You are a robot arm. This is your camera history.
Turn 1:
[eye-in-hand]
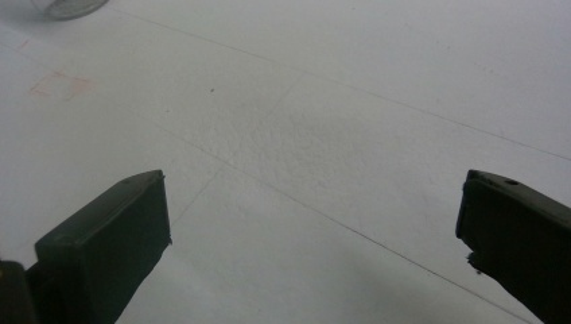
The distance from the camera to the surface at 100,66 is 24.7 cm.
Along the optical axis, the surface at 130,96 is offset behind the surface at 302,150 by 4.2 cm.
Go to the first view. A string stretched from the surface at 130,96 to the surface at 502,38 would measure 28.3 cm.
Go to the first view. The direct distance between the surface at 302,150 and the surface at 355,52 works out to 10.0 cm.
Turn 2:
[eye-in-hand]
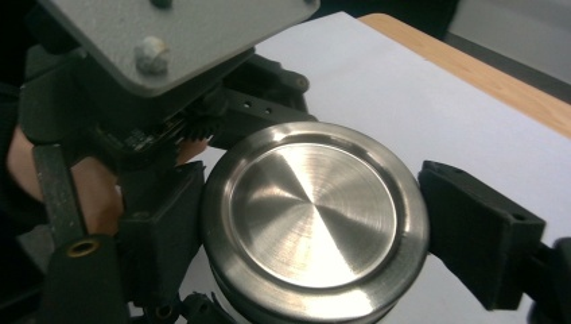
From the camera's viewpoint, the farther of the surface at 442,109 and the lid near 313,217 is the surface at 442,109.
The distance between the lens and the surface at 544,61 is 137.0 cm.
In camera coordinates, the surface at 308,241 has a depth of 7.8 cm.
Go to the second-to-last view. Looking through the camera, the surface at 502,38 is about 21.8 cm away.
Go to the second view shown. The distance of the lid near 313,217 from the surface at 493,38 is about 189.1 cm.
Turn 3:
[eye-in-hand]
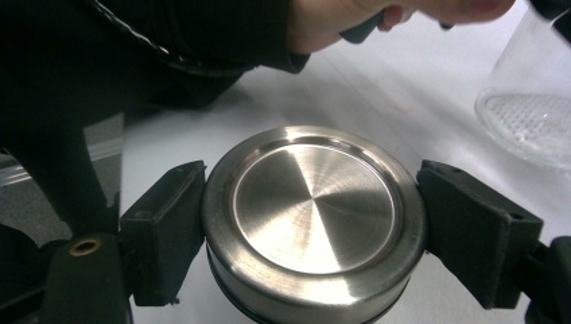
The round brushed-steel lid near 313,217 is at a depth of 8.3 cm.
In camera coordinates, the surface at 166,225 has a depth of 6.7 cm.
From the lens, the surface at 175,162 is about 21.2 cm away.
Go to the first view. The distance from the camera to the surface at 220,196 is 16.7 cm.
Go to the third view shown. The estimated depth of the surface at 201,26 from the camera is 18.0 cm.
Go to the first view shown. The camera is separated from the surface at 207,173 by 17.6 cm.
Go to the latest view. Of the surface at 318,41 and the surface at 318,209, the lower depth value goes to the surface at 318,209.
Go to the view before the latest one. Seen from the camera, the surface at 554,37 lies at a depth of 131.2 cm.
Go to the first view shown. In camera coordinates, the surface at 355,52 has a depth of 22.5 cm.
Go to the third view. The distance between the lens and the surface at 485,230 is 6.8 cm.
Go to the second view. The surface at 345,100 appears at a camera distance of 37.2 cm.
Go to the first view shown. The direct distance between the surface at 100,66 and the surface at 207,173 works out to 15.8 cm.
